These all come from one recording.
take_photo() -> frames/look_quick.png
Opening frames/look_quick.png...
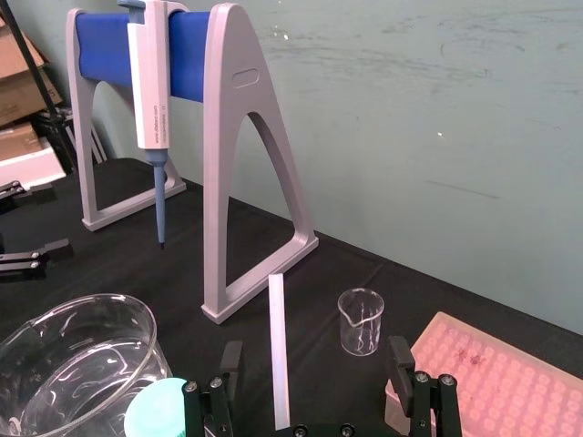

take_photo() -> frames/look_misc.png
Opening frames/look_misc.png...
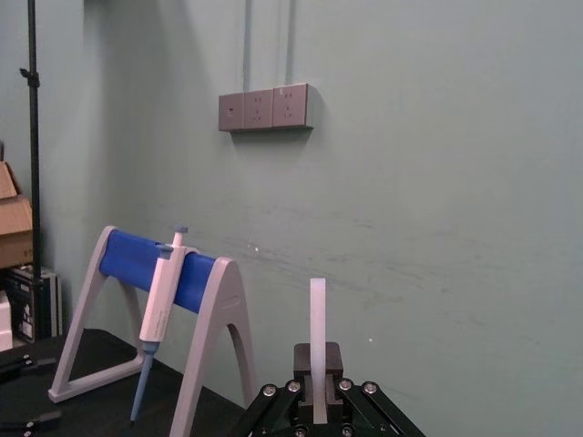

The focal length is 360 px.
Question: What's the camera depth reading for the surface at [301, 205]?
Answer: I'd estimate 799 millimeters.

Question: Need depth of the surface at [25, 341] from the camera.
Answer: The depth is 1477 millimeters.

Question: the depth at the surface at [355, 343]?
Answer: Somewhere near 743 millimeters.

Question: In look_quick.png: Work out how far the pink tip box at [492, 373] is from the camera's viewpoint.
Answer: 243 millimeters or so.

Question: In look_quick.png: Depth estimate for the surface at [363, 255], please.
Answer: About 435 millimeters from the camera.

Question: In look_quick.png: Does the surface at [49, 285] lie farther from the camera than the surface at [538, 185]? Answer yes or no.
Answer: no

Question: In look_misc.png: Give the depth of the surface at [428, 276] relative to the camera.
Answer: 650 millimeters from the camera.

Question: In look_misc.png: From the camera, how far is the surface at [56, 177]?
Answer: It's 1517 millimeters away.

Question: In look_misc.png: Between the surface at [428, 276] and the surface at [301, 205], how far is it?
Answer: 304 millimeters

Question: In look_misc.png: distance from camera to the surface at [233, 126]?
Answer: 852 millimeters or so.

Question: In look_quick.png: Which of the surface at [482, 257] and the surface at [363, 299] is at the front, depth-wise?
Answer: Going with the surface at [363, 299].

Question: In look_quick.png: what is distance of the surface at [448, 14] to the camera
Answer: It's 488 millimeters away.

